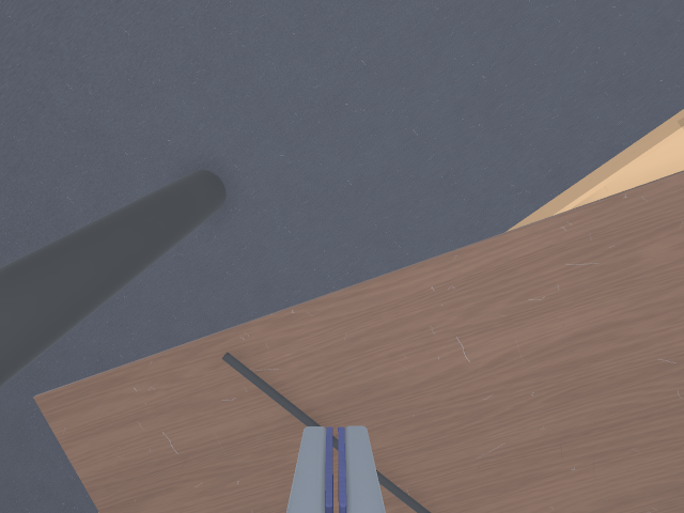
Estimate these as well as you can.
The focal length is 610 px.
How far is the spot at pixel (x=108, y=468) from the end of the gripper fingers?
roughly 32.8 cm
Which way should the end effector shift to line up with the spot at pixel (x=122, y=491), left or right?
left
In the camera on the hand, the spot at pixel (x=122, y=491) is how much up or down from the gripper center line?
down by 19.1 cm
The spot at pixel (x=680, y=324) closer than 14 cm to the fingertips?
no
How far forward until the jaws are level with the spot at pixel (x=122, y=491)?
roughly 23.5 cm
